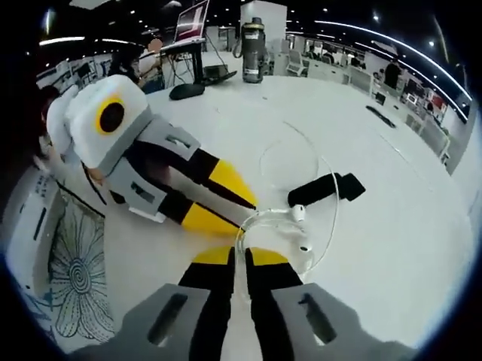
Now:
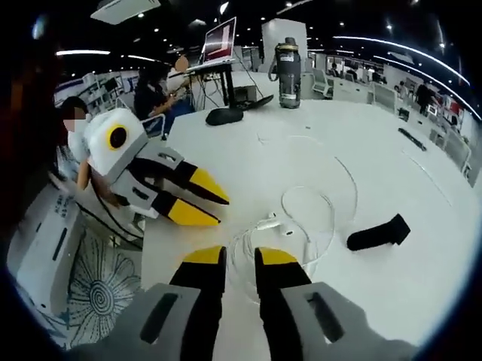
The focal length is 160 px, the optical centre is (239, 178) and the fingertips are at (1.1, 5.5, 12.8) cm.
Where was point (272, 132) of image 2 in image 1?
[230, 104]
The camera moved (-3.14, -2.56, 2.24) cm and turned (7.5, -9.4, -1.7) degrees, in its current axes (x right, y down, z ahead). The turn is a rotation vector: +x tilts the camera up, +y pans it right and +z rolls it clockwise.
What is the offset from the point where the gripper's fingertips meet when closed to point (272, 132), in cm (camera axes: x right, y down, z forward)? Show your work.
Match in image 1: (230, 104)
Lens distortion: too large to triangulate
Depth by eye ≈ 32.4 cm
Right of the camera ≈ 6.9 cm
Down from the camera ≈ -9.8 cm
From the fingertips = (right, down, depth) - fingertips = (6.9, -9.8, 32.4) - (1.1, 5.5, 12.8) = (5.8, -15.3, 19.6) cm
Would closing now pinch that exact spot? no
